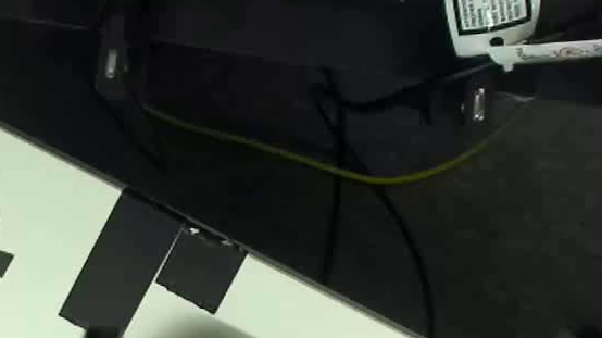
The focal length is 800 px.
**From where the camera stands, is pixel x=305, y=238 or pixel x=334, y=5 closer?**
Pixel x=334, y=5 is the nearer one.

**Is pixel x=157, y=97 or is pixel x=390, y=25 the farther one from the camera?**
My answer is pixel x=157, y=97.

**Quick one: depth of pixel x=464, y=270?**
139 cm or so.

